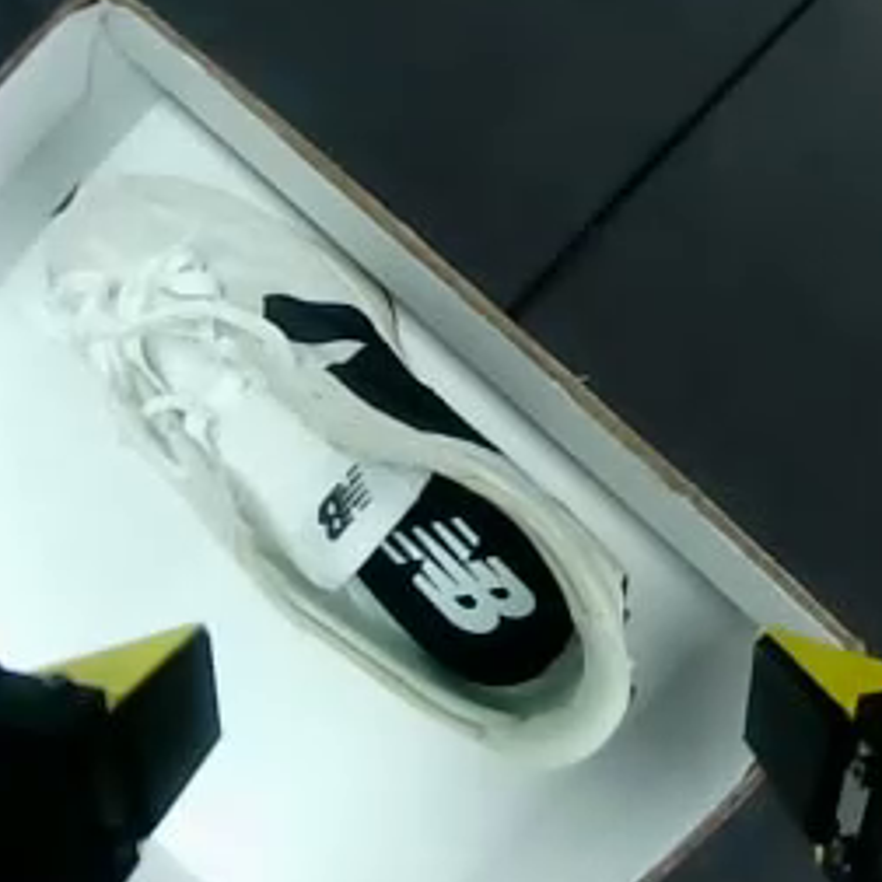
Operator: To centre the sneaker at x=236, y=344 in the next shot, should the wrist yaw left or right?
Robot: left
Operator: If a pan meant to centre the sneaker went the right way but far too far, which edge of the view would the sneaker drift toward, left or right?
Robot: right
